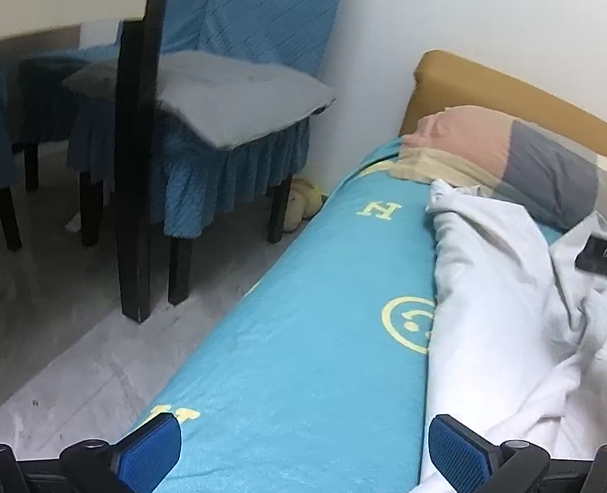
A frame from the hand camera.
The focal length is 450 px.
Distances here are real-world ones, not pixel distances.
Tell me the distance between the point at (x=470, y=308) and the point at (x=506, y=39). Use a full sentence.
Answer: Taking depth into account, the point at (x=470, y=308) and the point at (x=506, y=39) are 88.3cm apart.
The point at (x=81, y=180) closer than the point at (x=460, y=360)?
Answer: Nope
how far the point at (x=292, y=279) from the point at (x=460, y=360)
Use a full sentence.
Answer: Measured in 3D, the distance from the point at (x=292, y=279) to the point at (x=460, y=360) is 16.9cm.
